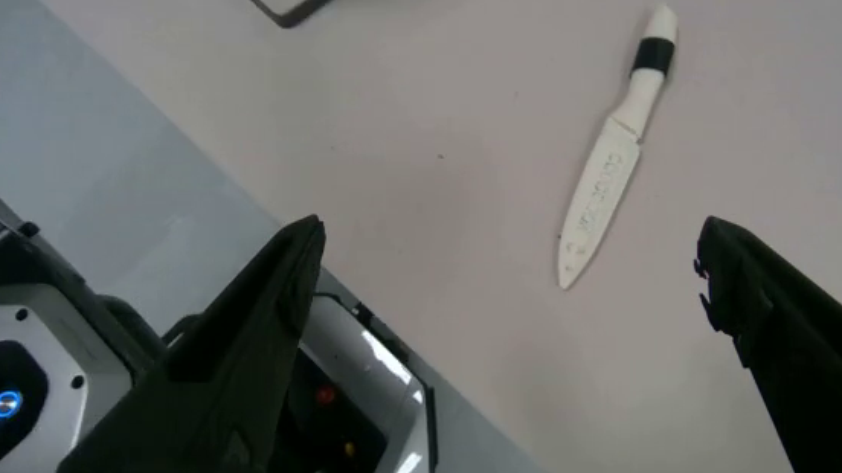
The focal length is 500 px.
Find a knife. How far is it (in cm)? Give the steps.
Pixel: (613, 157)
Endpoints: (596, 139), (638, 157)
Size in pixels = sqrt((638 - 596)^2 + (157 - 139)^2) = 46 px
Real size ≈ 2.7 cm
Distance from the camera = focal length * real size / size in pixels = 500 * 2.7 / 46 = 29.3 cm
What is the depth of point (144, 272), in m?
1.128
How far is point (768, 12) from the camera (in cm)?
31.5
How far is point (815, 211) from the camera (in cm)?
28.2
